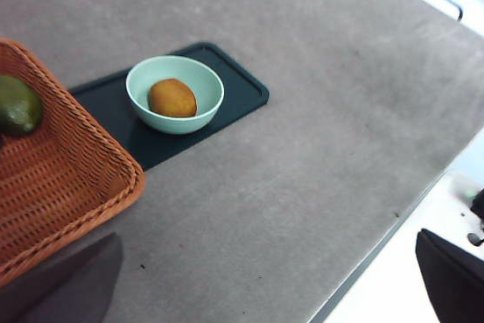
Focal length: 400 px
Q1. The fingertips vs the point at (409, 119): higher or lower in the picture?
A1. lower

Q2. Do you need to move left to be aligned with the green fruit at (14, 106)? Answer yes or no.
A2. yes

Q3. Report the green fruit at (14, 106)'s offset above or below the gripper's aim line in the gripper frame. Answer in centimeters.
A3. 3.8 cm down

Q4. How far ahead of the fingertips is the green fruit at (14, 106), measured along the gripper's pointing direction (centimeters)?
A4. 30.8 cm

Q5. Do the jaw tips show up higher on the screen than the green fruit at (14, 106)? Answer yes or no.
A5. no

